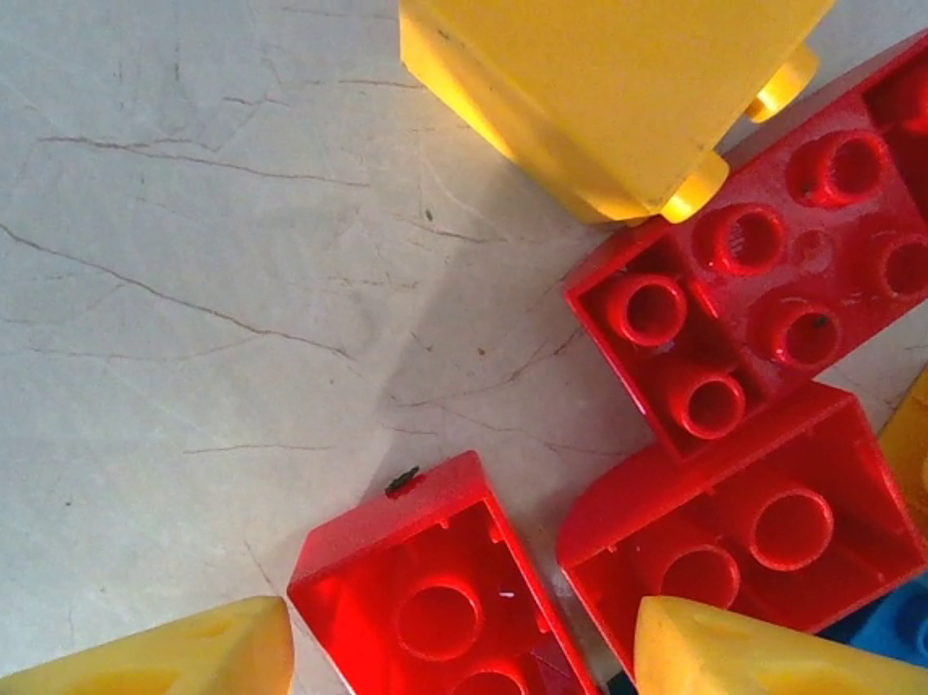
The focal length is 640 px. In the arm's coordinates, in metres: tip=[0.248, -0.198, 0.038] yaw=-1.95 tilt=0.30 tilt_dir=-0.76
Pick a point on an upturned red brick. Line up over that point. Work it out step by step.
Upturned red brick: at (452, 648)
Where the gripper would land: (462, 626)
Gap right in the image ≈ -0.001 m
Gap up in the image ≈ -0.004 m
Image right, in the arm's axes = (cos(yaw), sin(yaw)) = (cos(-1.95), sin(-1.95)) = (-0.370, -0.929)
Image up, in the arm's axes = (-sin(yaw), cos(yaw)) = (0.929, -0.370)
Move = gap right * image right + gap up * image up = -0.001 * (-0.370, -0.929) + (-0.004) * (0.929, -0.370) = (-0.003, 0.002) m
Goal = tip + move = (0.248, -0.198) + (-0.003, 0.002) = (0.245, -0.196) m
Length of the move = sqrt((-0.003)^2 + 0.002^2) = 0.004 m
Lined up to begin with (within 0.02 m)? 0.004 < 0.02, so yes
